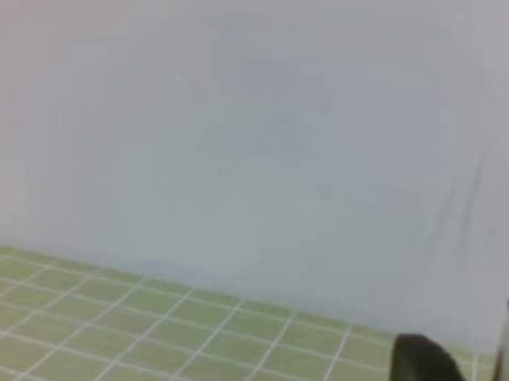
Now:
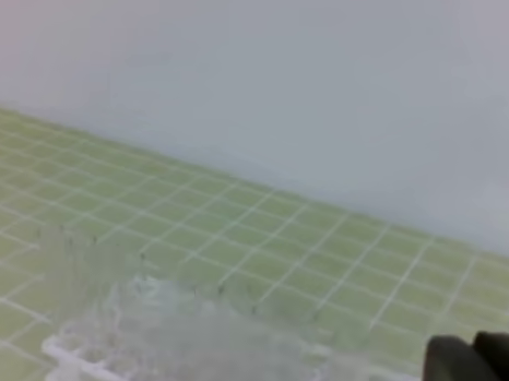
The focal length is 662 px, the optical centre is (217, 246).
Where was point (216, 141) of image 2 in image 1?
[113, 228]
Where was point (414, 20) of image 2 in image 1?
[367, 55]
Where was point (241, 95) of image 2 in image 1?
[144, 166]
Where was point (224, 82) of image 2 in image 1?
[120, 150]
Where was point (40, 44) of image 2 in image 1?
out of view
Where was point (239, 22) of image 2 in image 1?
[136, 71]
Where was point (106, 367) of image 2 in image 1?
out of view
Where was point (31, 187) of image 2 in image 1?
out of view
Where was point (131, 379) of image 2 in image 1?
out of view
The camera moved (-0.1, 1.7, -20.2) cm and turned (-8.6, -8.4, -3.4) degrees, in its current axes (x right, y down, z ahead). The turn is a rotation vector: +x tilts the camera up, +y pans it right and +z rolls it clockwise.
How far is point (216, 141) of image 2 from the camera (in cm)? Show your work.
Same point in image 1: (113, 228)
Lens distortion: small
Corrected for the turn = (113, 228) rotated by (8.6, 8.4, 3.4) degrees = (214, 125)
Disparity in y = 125 - 141 = -16 px
Pixels from centre = 125 - 246 = -121 px
Depth = (focal length * move down - pixels from centre * move ahead) / disparity = (662 * 1.7 - (-121) * (-20.2)) / (-16) = (1125.4 - 2444.2) / (-16) = -1318.8 / (-16) = 82.4 cm
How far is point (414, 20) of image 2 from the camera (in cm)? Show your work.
Same point in image 1: (367, 55)
Lens distortion: small
Corrected for the turn = (367, 55) rotated by (8.6, 8.4, 3.4) degrees = (501, -58)
Disparity in x = 501 - 414 = 87 px
Pixels from centre = 501 - 217 = 284 px
Depth = (focal length * move right - pixels from centre * move ahead) / disparity = (662 * (-0.1) - 284 * (-20.2)) / 87 = (-66.2 - (-5736.8)) / 87 = 5670.6 / 87 = 65.2 cm
